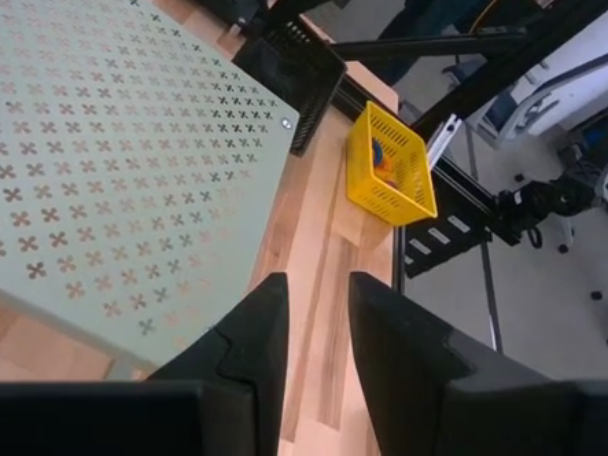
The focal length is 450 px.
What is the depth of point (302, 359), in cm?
39.6
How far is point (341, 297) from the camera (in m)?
0.467
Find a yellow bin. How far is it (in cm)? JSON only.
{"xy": [402, 203], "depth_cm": 54.9}
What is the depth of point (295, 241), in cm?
47.0
